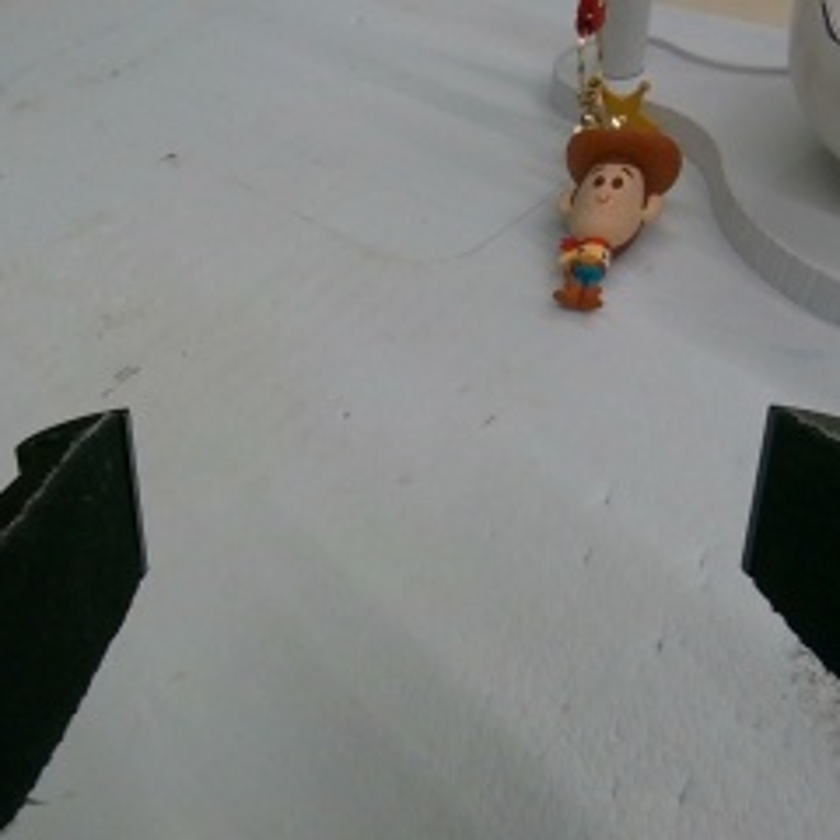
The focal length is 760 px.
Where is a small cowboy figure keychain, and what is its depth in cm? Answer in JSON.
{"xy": [624, 159], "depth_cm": 26.6}
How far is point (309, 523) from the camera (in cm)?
21.3
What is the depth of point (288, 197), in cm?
32.4
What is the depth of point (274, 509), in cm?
21.8
